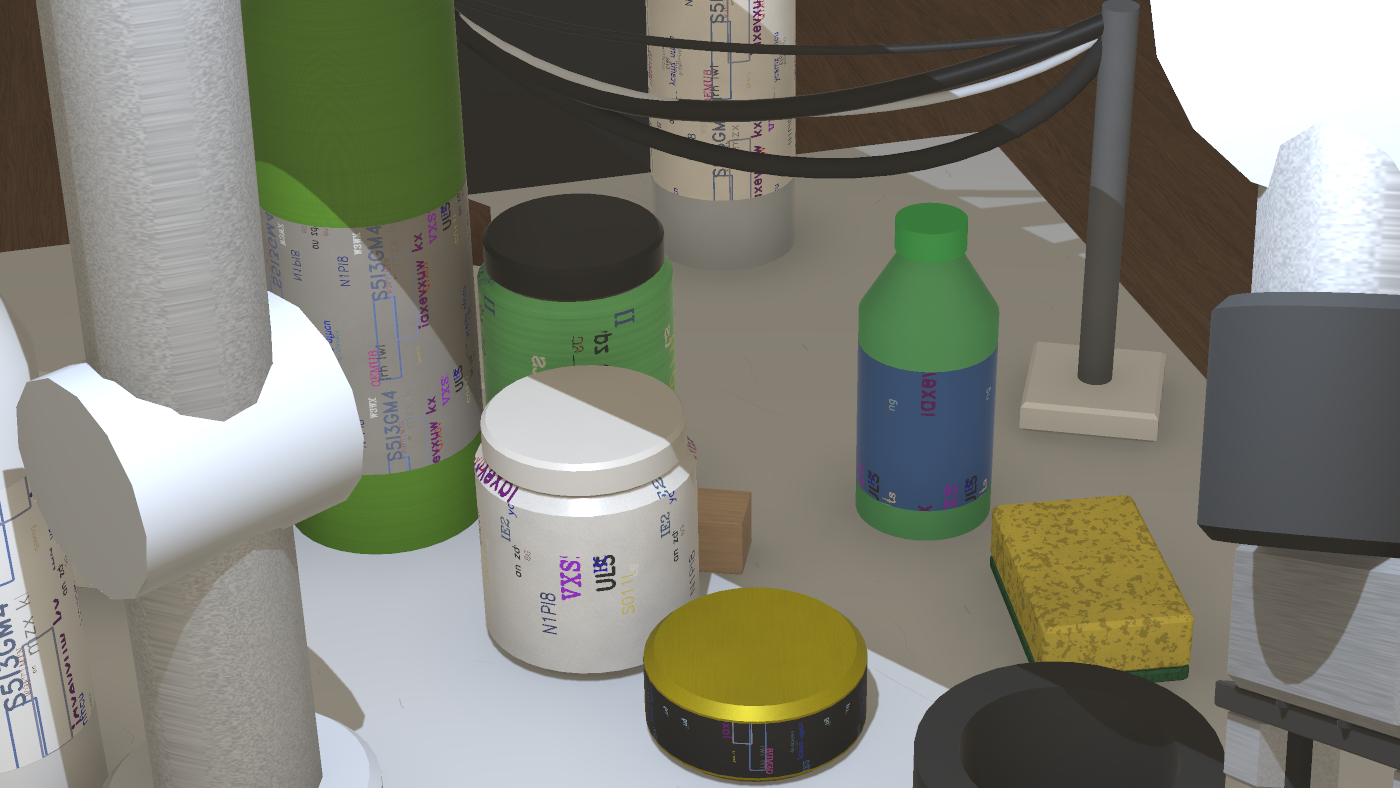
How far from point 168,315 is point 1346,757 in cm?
47.0

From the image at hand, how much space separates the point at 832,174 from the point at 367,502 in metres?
0.260

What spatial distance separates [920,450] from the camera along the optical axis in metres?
1.034

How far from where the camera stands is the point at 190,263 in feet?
2.404

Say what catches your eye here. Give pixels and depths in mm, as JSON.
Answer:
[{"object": "can", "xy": [755, 684], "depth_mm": 910}, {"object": "jar", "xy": [585, 516], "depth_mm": 931}]

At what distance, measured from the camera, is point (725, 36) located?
1.217 meters

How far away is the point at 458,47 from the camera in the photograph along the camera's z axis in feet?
7.195

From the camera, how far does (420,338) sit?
3.317ft

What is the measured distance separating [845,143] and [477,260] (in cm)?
180.8

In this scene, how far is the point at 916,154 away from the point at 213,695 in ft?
1.458

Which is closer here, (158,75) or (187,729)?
(158,75)

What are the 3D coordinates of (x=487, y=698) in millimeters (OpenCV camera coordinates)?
(-83, 119, 964)

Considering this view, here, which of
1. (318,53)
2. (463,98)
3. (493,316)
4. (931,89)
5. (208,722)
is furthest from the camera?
(463,98)

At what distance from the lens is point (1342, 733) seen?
0.490m

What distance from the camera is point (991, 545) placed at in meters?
1.030

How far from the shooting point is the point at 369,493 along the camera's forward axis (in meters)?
1.039

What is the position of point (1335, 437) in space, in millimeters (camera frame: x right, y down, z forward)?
(123, 8, 476)

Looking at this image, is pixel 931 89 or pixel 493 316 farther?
pixel 931 89
